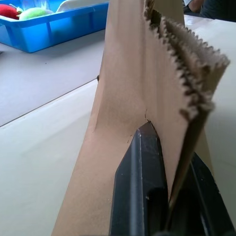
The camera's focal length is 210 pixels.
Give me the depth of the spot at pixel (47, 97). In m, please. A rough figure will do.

0.27 m

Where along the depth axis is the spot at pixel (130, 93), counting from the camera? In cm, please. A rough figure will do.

12 cm

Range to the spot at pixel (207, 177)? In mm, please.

66 mm

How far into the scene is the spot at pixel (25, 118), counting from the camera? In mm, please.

233 mm

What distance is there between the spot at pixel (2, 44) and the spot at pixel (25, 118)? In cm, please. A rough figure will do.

27 cm

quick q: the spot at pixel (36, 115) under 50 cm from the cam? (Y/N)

Y

